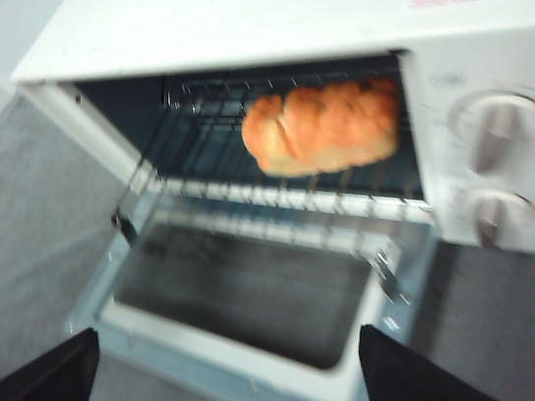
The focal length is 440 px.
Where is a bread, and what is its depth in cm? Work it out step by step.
Position in the image: (334, 127)
Edges: (243, 138), (396, 120)
Size in the image = sqrt((396 - 243)^2 + (138 - 120)^2) = 154 px
Actual size ≈ 10.4 cm
Distance from the camera = focal length * actual size / size in the image = 440 * 10.4 / 154 = 29.7 cm
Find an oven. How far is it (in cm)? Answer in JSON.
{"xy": [236, 284], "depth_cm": 40.2}
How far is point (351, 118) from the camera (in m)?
0.275
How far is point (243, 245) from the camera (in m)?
0.420
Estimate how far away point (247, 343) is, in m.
0.370
